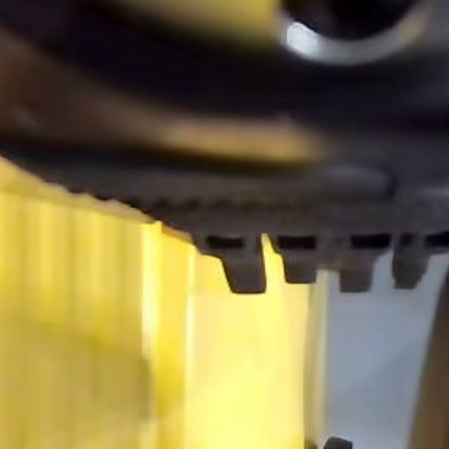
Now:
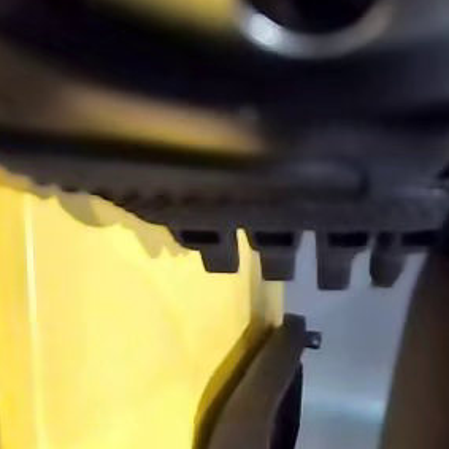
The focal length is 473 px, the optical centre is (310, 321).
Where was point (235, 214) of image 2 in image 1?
on the gripper
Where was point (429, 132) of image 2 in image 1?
on the gripper
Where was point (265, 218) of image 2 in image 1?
on the gripper
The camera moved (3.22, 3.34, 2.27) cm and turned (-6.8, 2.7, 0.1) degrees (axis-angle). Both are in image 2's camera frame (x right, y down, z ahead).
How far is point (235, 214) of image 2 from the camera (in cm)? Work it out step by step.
In image 1: it moves with the camera, so can't triangulate
Depth by eye ≈ 7.0 cm
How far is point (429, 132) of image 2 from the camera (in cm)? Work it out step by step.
In image 1: it moves with the camera, so can't triangulate
Depth by eye ≈ 4.8 cm
